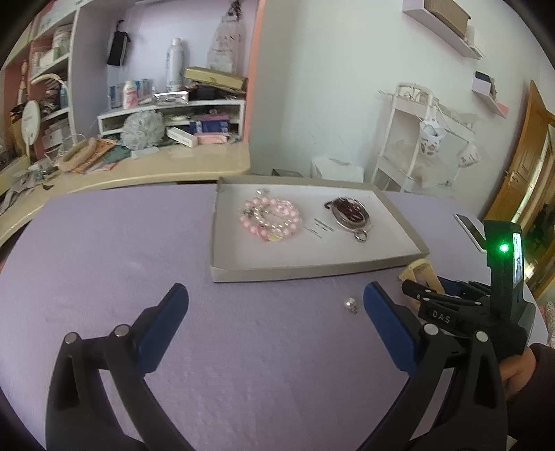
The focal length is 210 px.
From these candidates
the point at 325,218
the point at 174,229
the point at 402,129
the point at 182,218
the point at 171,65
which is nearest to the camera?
the point at 174,229

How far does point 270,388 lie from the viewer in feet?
0.451

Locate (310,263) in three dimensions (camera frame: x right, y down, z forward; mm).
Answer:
(40, 44, 249)

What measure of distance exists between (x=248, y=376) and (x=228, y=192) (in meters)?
0.267

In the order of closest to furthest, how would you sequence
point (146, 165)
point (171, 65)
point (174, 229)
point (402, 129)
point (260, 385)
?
point (260, 385), point (174, 229), point (146, 165), point (171, 65), point (402, 129)

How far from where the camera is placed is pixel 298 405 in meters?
0.127

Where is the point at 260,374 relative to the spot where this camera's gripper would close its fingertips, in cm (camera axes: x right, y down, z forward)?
(-1.3, 8.8, 1.6)

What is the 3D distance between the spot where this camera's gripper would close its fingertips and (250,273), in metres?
0.081

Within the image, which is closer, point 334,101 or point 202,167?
point 202,167

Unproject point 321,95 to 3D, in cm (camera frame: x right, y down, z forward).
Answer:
(17.7, -51.8, 71.9)

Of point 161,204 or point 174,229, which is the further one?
point 161,204

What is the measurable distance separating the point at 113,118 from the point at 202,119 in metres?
0.342

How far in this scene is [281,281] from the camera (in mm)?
223

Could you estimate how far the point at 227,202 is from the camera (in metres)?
0.311

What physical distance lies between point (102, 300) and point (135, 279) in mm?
49

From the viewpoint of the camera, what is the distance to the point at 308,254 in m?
0.260

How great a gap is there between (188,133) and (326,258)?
1.671 ft

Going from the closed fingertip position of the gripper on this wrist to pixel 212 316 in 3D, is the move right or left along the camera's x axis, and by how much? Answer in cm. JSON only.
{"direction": "left", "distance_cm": 6.0}

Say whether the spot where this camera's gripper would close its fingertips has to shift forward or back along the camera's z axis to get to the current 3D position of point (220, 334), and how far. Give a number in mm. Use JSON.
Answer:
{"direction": "forward", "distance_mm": 39}

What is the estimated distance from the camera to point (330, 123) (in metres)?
0.799

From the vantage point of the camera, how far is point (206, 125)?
0.518m

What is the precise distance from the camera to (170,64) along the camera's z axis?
496mm

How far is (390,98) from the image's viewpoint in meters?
0.708

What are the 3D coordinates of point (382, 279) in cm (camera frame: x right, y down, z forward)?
(13.4, 6.7, 24.3)

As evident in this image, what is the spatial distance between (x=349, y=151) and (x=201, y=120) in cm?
66.6

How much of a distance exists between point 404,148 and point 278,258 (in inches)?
30.25

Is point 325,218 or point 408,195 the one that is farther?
point 408,195
